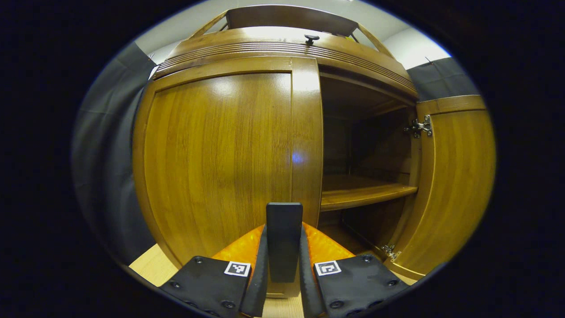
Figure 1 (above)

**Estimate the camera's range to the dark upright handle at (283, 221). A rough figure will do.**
Roughly 12 cm

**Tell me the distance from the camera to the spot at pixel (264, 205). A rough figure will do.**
Roughly 16 cm

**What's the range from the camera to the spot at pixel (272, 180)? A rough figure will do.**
Roughly 16 cm

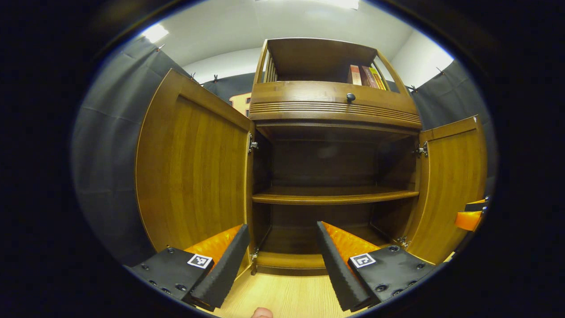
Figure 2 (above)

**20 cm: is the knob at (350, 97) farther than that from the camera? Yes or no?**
Yes

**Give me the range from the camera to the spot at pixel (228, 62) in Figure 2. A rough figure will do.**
Roughly 105 cm

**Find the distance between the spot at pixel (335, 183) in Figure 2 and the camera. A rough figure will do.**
Roughly 67 cm

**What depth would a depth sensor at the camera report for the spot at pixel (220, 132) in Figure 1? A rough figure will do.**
Roughly 15 cm

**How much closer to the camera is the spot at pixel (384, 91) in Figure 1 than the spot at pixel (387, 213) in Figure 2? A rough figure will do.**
30 cm

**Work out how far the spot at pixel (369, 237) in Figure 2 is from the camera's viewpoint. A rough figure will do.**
Roughly 48 cm

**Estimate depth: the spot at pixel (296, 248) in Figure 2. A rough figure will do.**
Roughly 50 cm

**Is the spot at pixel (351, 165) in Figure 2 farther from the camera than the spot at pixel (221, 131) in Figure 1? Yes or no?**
Yes

